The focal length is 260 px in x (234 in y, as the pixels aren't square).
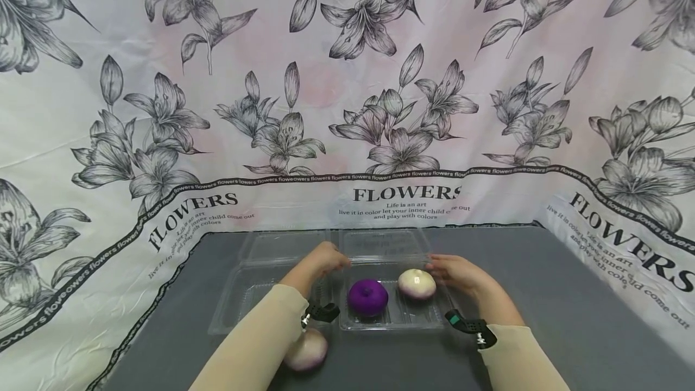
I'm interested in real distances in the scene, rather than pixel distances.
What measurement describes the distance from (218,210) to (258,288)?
0.907 feet

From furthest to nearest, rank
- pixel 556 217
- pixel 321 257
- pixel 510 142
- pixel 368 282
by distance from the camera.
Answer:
1. pixel 556 217
2. pixel 510 142
3. pixel 368 282
4. pixel 321 257

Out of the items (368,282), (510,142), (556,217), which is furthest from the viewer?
(556,217)

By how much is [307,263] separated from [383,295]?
0.182m

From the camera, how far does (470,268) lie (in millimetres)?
499

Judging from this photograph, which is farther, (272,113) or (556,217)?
(556,217)

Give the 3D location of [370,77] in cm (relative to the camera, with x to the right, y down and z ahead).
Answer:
(6.2, -28.4, 56.8)

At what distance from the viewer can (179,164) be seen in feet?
2.078

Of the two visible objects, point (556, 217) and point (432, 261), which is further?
point (556, 217)

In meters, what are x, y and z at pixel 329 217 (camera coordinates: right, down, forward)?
(-0.037, 0.070, 0.770)

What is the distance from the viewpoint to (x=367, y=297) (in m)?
0.517

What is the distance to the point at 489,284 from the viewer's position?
1.539 feet

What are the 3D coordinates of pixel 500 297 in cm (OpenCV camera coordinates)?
(27.3, 19.3, 45.3)

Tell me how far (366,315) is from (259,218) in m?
0.426

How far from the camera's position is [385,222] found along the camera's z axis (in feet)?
2.565

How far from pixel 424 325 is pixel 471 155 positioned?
453 millimetres

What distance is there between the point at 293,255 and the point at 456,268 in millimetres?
443

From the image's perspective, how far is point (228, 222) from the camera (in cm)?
77.6

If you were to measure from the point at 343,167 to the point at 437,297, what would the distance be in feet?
1.331

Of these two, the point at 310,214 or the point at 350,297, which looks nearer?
the point at 350,297

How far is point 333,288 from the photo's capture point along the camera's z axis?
548 mm

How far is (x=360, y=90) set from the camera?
580 mm

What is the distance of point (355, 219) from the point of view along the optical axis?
2.537 feet
